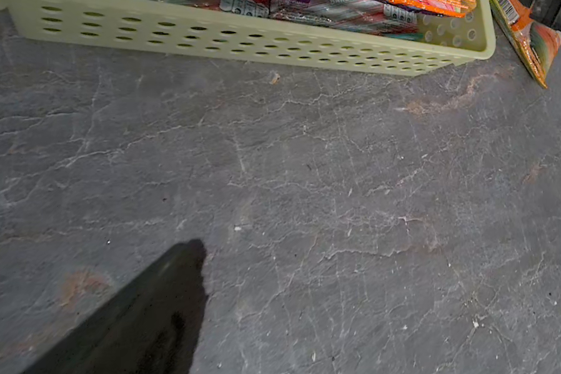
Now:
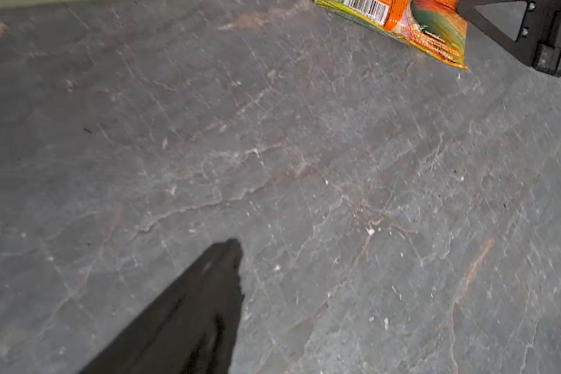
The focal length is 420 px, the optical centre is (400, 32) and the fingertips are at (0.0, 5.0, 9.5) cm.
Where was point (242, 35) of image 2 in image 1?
[409, 118]
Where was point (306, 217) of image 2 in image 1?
[430, 290]
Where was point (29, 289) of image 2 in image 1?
[259, 277]
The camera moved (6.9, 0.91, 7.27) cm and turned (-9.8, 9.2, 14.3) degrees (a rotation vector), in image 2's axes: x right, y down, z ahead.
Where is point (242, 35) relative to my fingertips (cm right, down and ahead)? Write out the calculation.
Match in image 1: (409, 118)
Lens distortion: small
Without the rotation = (409, 118) rotated by (9.8, -9.2, -14.3) degrees = (354, 49)
Disparity in x = 354 - 242 = 112 px
Pixels from centre = 354 - 400 = -46 px
Depth = (focal length · move right - pixels from centre · move ahead) / disparity = (420 · 6.9 - (-46) · 7.27) / 112 = (2898 - (-334.42)) / 112 = 3232.42 / 112 = 28.9 cm
Right of the camera = (x - centre x) · depth / focal length = (242 - 400) · 28.9 / 420 = -10.9 cm
Down from the camera = (y - centre y) · depth / focal length = (35 - 32) · 28.9 / 420 = 0.2 cm
From the fingertips = (right, down, depth) - fingertips = (-10.9, 0.2, 28.9) - (0.0, 5.0, 9.5) = (-10.9, -4.8, 19.4) cm
Is that point where the fingertips would close? no
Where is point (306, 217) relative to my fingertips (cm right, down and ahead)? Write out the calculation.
Match in image 1: (430, 290)
Lens distortion: small
Without the rotation = (430, 290) rotated by (9.8, -9.2, -14.3) degrees = (412, 193)
Disparity in x = 412 - 306 = 106 px
Pixels from centre = 412 - 400 = 12 px
Depth = (focal length · move right - pixels from centre · move ahead) / disparity = (420 · 6.9 - 12 · 7.27) / 106 = (2898 - 87.24) / 106 = 2810.76 / 106 = 26.5 cm
Right of the camera ≈ -6.0 cm
Down from the camera ≈ 10.9 cm
From the fingertips = (right, down, depth) - fingertips = (-6.0, 10.9, 26.5) - (0.0, 5.0, 9.5) = (-6.0, 5.9, 17.0) cm
Is that point where the fingertips would close? no
